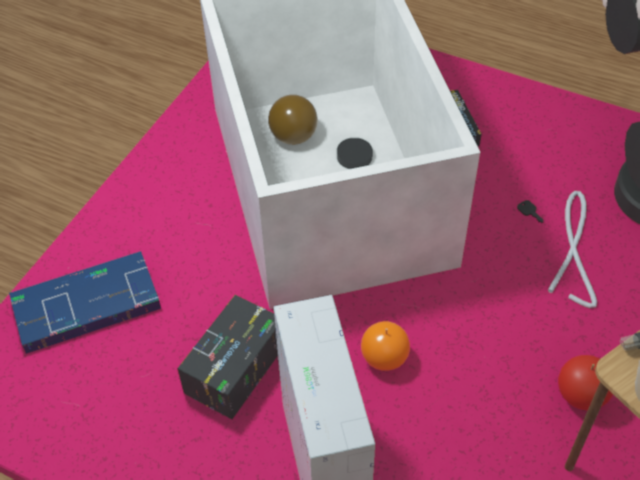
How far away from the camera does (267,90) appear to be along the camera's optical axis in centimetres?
143.8

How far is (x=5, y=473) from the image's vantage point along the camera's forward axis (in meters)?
1.117

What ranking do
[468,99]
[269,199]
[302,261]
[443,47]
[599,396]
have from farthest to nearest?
1. [443,47]
2. [468,99]
3. [302,261]
4. [269,199]
5. [599,396]

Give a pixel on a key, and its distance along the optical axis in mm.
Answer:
(529, 210), 1322 mm

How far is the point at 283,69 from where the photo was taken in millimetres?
1414

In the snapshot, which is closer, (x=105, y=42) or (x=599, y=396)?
(x=599, y=396)

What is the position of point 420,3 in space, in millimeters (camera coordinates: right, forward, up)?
(305, 2895, 717)

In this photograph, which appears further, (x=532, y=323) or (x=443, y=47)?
(x=443, y=47)

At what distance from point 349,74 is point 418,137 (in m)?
0.219

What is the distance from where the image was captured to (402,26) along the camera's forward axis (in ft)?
4.113

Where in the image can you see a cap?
(354, 153)

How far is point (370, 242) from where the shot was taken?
1.175 metres

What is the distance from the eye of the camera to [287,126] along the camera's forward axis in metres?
1.357

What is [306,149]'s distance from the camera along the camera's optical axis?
1402 millimetres

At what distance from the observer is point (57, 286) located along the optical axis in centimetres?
123.2

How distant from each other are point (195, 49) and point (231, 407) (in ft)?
6.055

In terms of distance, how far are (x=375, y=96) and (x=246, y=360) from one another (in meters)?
0.536

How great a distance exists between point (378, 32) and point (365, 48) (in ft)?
0.149

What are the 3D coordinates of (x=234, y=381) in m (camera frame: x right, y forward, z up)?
(-0.098, 1.096, -0.163)
